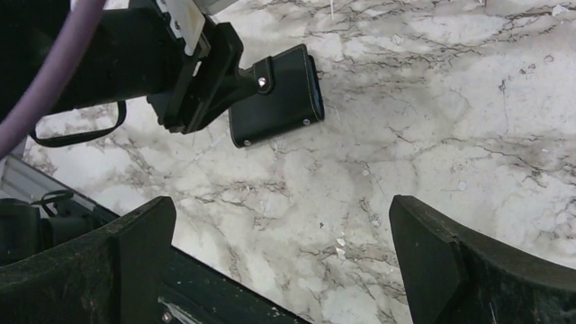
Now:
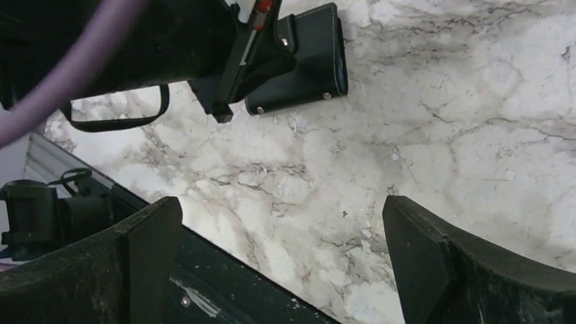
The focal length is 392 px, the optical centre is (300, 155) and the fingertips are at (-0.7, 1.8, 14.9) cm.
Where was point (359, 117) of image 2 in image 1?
[334, 139]
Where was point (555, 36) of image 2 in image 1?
[493, 71]
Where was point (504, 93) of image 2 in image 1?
[455, 117]
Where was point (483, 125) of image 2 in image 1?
[439, 144]
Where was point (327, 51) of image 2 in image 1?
[302, 84]
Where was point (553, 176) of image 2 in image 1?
[496, 186]
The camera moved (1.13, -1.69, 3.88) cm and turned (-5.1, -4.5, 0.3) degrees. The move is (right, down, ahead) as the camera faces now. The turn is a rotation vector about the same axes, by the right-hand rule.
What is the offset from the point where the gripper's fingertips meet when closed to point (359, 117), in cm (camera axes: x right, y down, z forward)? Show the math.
Same point in image 1: (334, 139)
Lens distortion: small
Without the rotation = (334, 139) rotated by (5.1, 4.5, -0.3) degrees = (366, 103)
Shift in y = 103 - 117 = -14 px
Pixels from centre = 103 - 155 = -52 px
Depth = (focal length * move down - pixels from centre * move ahead) / shift = (392 * (-1.69) - (-52) * 3.88) / (-14) = (-662.48 - (-201.76)) / (-14) = -460.72 / (-14) = 32.9 cm
Right of the camera = (x - centre x) * depth / focal length = (359 - 300) * 32.9 / 392 = 5.0 cm
Down from the camera = (y - centre y) * depth / focal length = (117 - 155) * 32.9 / 392 = -3.2 cm
From the fingertips = (right, down, depth) - fingertips = (5.0, -3.2, 32.9) - (-0.7, 1.8, 14.9) = (5.7, -5.0, 18.0) cm
Would the fingertips close on that exact spot? no
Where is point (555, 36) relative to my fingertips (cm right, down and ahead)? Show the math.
Same point in image 1: (493, 71)
Lens distortion: small, but the parallax is too slight for a reliable depth
Depth by eye ~ 24.9 cm
Right of the camera ~ 16.4 cm
Down from the camera ~ -7.7 cm
From the fingertips = (right, down, depth) - fingertips = (16.4, -7.7, 24.9) - (-0.7, 1.8, 14.9) = (17.1, -9.5, 10.0) cm
Would the fingertips close on that exact spot? no
